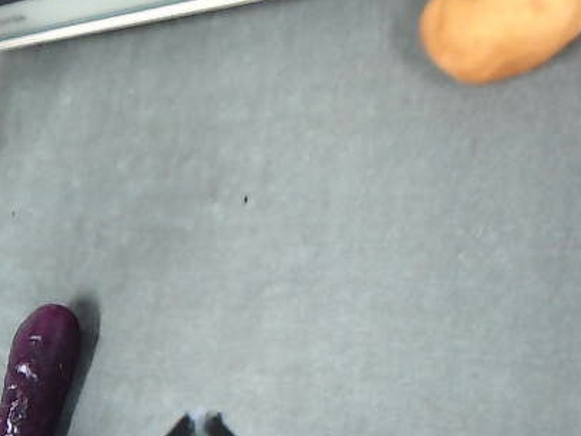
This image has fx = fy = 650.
After applying np.flipud to the image, which would appear lower, the eggplant or the potato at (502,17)?
The potato.
Should I advise someone starting from the eggplant to search to the right in the image for the potato?
Yes.
If a laser pointer's dot moved from the eggplant to the potato on a screen displaying this picture, would it travel right or left?
Right.
